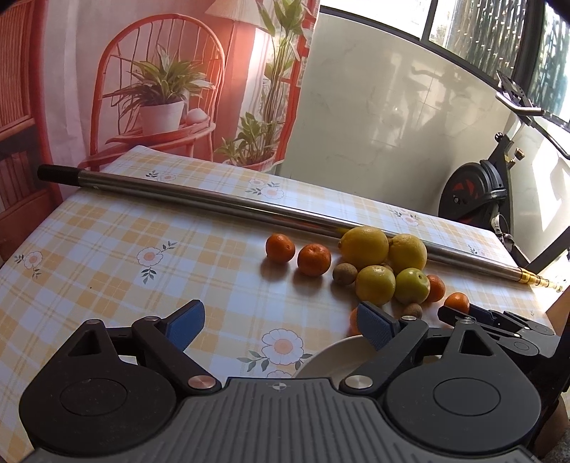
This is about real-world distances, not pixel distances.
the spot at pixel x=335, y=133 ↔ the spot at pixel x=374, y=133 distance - 21.7 centimeters.
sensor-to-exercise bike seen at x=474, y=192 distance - 104.5 centimeters.
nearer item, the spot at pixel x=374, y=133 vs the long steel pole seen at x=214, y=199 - The long steel pole seen at x=214, y=199.
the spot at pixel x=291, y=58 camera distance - 89.3 centimeters.
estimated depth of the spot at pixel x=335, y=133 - 130.9 centimeters.
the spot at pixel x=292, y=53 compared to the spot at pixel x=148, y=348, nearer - The spot at pixel x=148, y=348.
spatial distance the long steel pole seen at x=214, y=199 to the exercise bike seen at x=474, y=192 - 126.8 centimeters.
